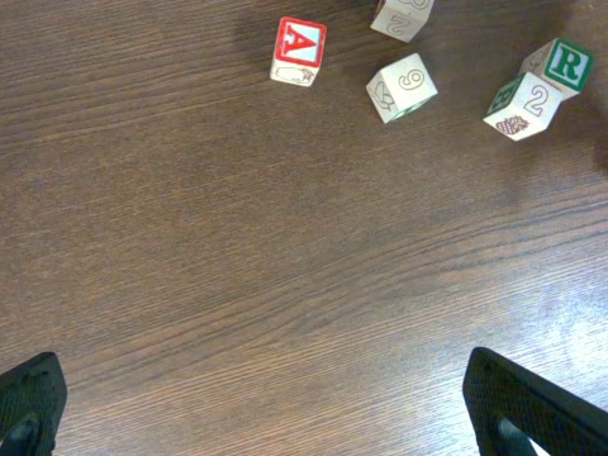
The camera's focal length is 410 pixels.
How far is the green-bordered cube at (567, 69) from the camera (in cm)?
27.6
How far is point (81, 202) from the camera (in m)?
0.276
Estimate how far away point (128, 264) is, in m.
0.276
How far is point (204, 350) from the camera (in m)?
0.277
